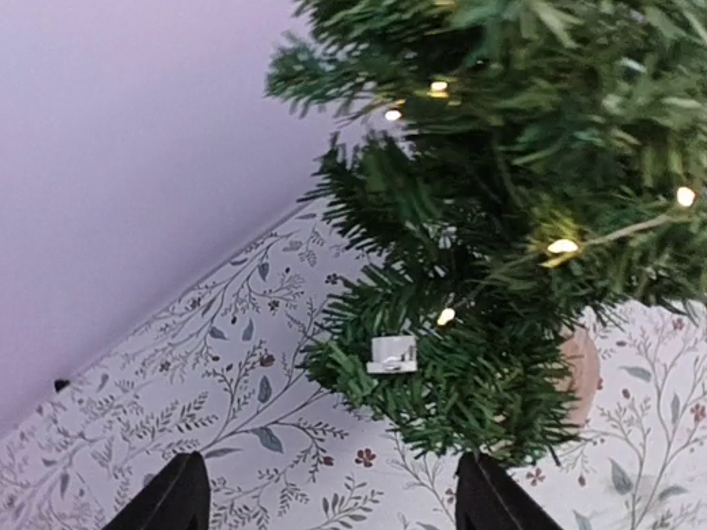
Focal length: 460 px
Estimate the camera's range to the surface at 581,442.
31.5 centimetres
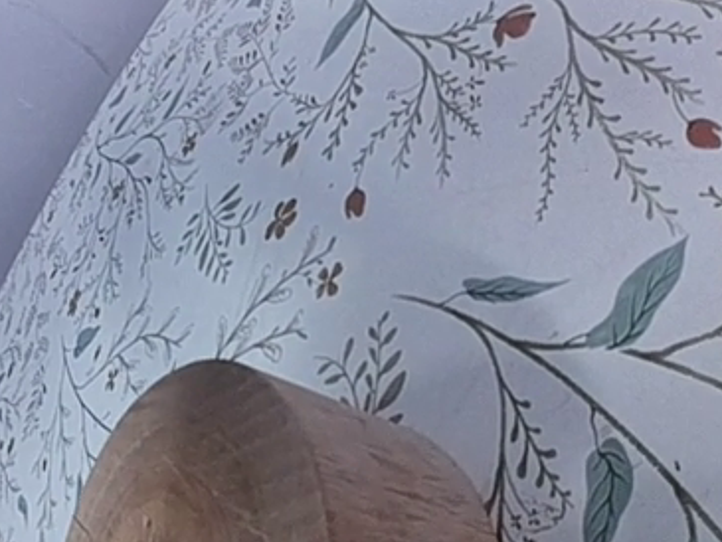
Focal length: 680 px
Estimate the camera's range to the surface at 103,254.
37.7 centimetres
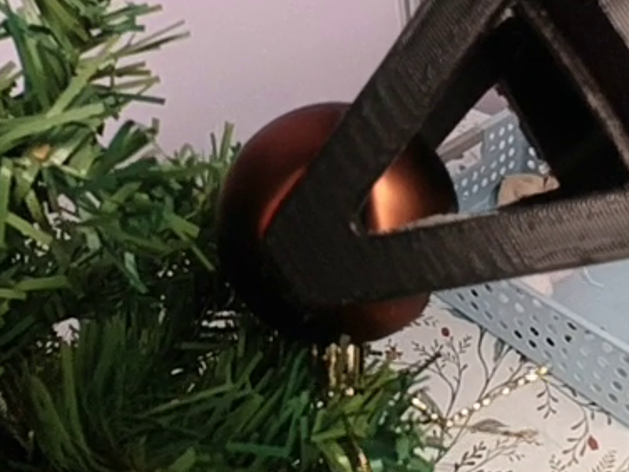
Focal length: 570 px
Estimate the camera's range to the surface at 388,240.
8.5 centimetres
